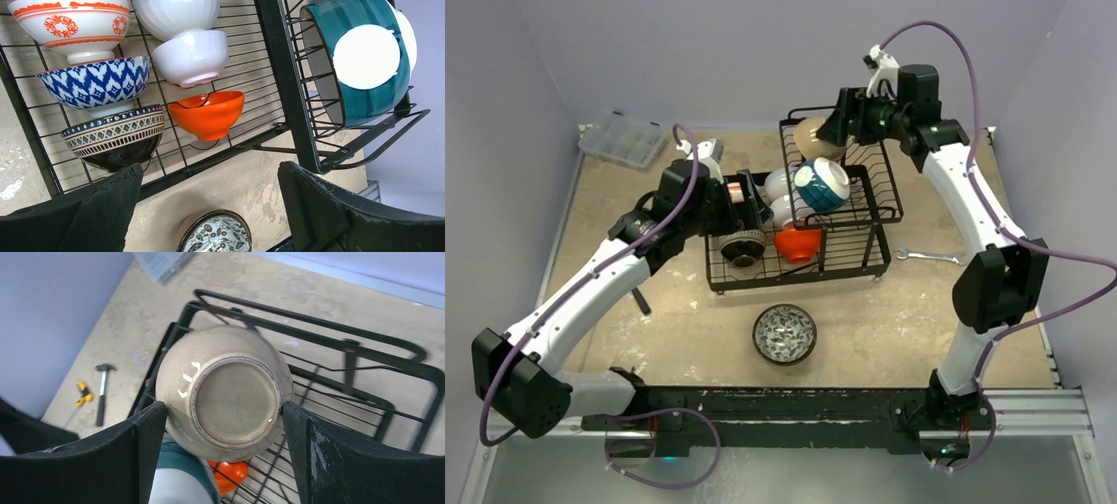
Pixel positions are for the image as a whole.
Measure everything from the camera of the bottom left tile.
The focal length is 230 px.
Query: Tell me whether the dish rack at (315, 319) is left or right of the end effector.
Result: Right
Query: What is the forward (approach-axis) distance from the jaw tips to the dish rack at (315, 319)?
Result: 35 mm
